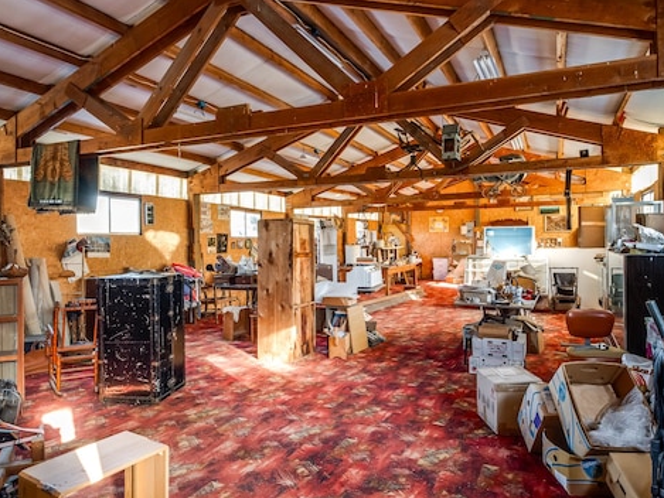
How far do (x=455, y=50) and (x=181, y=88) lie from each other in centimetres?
262

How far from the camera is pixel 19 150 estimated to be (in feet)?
16.8

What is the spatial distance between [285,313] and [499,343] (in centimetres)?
266

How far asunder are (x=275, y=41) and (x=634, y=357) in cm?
525

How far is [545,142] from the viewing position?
1039cm

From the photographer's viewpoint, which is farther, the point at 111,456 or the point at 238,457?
the point at 238,457

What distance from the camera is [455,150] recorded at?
588 cm

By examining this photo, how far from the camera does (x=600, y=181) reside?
40.5 ft

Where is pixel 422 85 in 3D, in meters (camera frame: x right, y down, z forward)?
(1.32, -2.41, 6.44)

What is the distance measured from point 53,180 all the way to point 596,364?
564 centimetres

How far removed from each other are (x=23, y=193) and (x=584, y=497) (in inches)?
288

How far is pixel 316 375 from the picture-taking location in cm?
515

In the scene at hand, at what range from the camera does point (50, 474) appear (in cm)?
159

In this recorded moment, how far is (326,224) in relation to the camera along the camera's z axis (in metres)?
13.9

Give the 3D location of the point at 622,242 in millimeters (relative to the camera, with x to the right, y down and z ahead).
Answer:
(3492, -72, 5392)

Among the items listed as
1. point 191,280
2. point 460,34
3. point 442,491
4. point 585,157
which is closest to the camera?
point 442,491

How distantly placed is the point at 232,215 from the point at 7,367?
6.63 metres

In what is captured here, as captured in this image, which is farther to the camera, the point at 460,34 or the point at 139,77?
the point at 139,77

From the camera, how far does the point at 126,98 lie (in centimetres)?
563

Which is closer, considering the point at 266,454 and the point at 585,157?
the point at 266,454

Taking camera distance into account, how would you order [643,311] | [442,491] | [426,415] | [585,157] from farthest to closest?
[585,157]
[643,311]
[426,415]
[442,491]

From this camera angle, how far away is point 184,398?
14.2 feet

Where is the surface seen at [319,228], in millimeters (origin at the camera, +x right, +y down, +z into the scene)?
(-434, -639, 13570)
